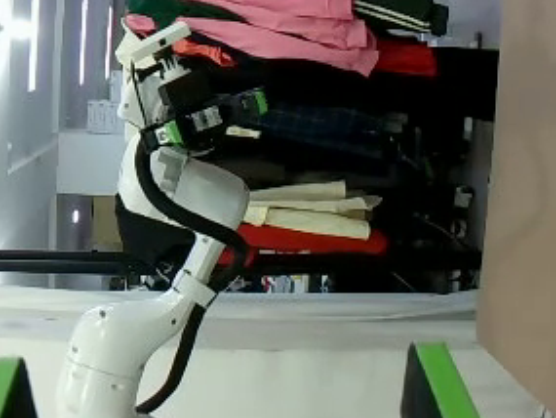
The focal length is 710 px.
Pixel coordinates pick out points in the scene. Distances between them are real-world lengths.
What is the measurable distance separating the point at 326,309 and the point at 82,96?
3573 mm

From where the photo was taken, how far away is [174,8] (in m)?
1.808

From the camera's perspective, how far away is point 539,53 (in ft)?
2.955

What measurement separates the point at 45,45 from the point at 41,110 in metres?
0.445

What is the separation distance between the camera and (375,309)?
2.369 m

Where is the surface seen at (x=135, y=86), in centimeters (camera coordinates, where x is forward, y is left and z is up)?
(82.4, 16.9, 14.5)

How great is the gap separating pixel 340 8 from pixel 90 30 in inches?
158.85

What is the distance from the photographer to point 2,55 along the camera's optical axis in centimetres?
371.7

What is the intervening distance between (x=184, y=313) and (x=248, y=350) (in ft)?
3.213

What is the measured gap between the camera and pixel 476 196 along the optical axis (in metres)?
3.065

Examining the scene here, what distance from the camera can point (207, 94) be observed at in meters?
0.814

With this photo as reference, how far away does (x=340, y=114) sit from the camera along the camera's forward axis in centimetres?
195.5

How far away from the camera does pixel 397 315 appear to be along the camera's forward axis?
2.295m

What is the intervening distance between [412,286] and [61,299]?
1.449 meters

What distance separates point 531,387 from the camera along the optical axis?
90.6cm

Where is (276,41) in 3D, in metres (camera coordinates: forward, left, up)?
(1.813, 0.001, 0.434)

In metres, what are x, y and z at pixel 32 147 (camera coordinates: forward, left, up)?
(4.425, 1.603, 0.393)

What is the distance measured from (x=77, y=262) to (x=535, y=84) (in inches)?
65.74
